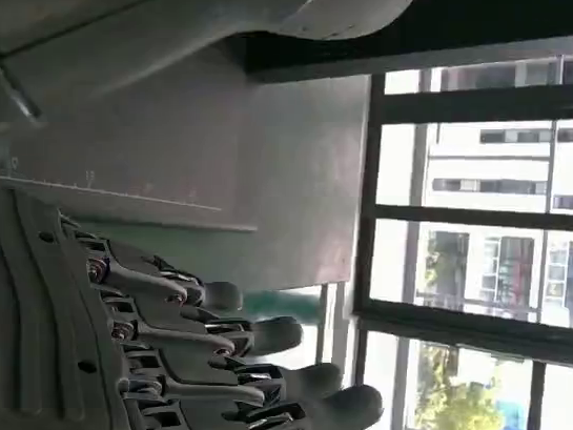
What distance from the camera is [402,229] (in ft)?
8.173

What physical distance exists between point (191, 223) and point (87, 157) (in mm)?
113

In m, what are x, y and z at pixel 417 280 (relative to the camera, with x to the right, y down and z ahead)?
(0.712, 0.355, 2.455)

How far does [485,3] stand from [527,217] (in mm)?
2225

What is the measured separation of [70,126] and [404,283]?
234.6cm

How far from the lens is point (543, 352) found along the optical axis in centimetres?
208.0

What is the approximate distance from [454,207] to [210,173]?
2.256 metres

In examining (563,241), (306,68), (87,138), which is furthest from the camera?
(563,241)

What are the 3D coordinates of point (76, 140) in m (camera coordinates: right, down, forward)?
(-0.126, -0.045, 0.274)

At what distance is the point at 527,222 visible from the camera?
89.39 inches

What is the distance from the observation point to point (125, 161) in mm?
310

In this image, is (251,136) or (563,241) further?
(563,241)

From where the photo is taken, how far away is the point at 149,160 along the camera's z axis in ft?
1.079

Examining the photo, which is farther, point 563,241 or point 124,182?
point 563,241

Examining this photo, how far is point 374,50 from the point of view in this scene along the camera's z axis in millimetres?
373

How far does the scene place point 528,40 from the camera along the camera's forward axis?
1.038ft

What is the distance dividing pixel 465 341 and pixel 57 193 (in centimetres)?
230.4

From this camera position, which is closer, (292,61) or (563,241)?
(292,61)

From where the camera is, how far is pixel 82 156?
0.915 feet

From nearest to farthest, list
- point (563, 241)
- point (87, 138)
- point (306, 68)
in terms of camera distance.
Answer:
point (87, 138)
point (306, 68)
point (563, 241)

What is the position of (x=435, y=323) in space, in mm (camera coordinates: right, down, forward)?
(766, 557, 2313)

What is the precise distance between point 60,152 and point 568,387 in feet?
7.971

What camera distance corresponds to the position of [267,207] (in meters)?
0.483
